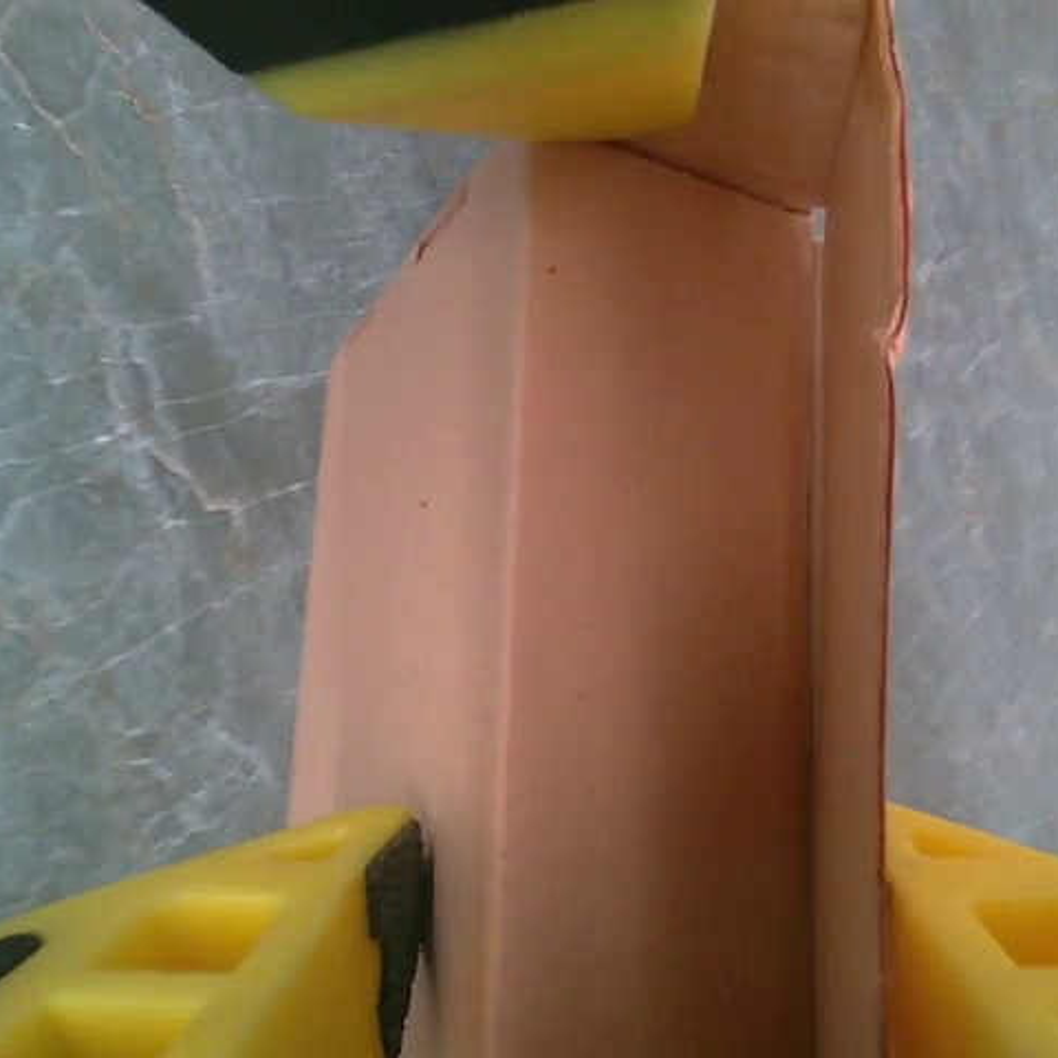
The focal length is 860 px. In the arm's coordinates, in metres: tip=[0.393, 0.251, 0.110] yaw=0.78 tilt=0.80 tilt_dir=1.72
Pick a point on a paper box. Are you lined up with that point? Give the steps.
Paper box: pixel (613, 620)
Going straight down, the gripper lands at: (625, 845)
Error right in the picture: about -0.008 m
Error up in the picture: about 0.023 m
Picture right, in the arm's axes = (cos(yaw), sin(yaw)) = (cos(0.78), sin(0.78)) = (0.711, 0.703)
Picture up, in the arm's axes = (-sin(yaw), cos(yaw)) = (-0.703, 0.711)
Move = error right * picture right + error up * picture up = -0.008 * (0.711, 0.703) + 0.023 * (-0.703, 0.711) = (-0.022, 0.011) m
Target = tip + move = (0.393, 0.251) + (-0.022, 0.011) = (0.371, 0.262) m
Length of the move = sqrt((-0.022)^2 + 0.011^2) = 0.025 m
Lined up (within 0.02 m)? 0.025 >= 0.02, so no
